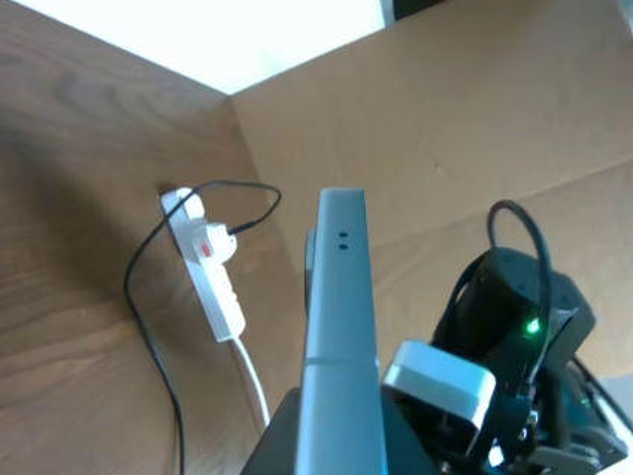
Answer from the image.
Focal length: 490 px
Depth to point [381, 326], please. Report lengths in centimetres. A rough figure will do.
105
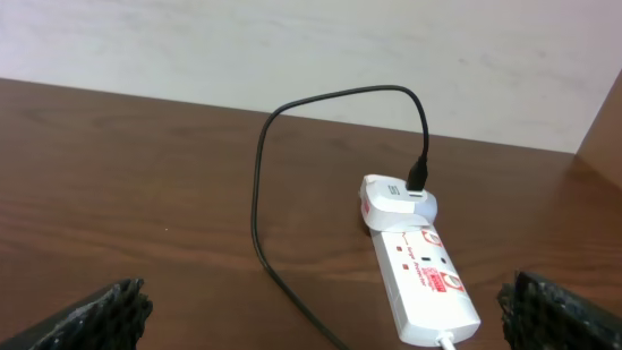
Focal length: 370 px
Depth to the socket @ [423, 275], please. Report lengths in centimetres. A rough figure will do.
30
